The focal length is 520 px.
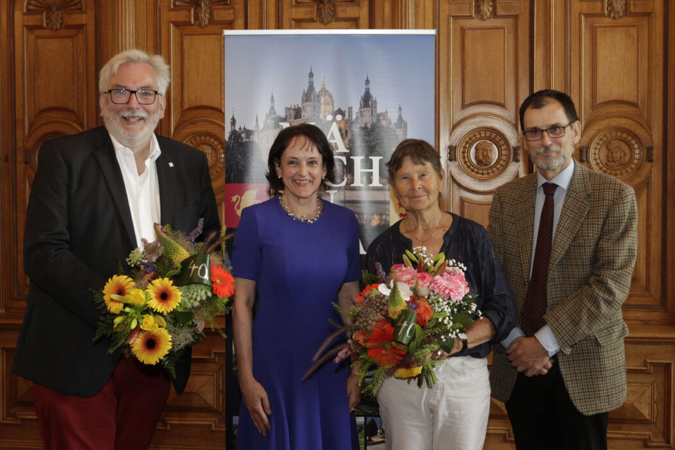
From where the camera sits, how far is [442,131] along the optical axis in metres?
4.01

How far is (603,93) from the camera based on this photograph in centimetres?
393

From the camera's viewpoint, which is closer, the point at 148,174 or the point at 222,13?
the point at 148,174

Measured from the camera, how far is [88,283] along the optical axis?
2022mm

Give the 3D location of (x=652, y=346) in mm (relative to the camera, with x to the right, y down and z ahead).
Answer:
(2290, 886, 3783)

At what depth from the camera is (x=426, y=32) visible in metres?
3.34

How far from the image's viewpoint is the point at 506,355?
2.47m

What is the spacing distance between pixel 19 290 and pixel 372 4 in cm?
363

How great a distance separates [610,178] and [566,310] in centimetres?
65

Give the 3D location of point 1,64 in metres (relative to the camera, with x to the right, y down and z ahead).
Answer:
(-2.70, -1.29, 4.20)

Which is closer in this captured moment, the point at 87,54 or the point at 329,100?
the point at 329,100

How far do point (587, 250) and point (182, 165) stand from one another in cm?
187

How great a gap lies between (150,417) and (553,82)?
350 cm

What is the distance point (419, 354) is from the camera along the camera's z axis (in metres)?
1.76

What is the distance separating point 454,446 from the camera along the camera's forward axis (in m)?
2.03

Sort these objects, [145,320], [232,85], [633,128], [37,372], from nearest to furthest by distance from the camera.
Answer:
[145,320]
[37,372]
[232,85]
[633,128]

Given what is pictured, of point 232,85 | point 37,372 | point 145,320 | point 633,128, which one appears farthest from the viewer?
point 633,128

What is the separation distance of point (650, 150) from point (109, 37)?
13.9 ft

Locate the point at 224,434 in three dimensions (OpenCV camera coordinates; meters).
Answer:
(-0.89, 1.64, 4.09)

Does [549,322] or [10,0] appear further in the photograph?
[10,0]

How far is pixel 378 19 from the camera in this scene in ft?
13.1

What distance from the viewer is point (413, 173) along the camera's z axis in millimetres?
2184

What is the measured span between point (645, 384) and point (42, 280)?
3963mm
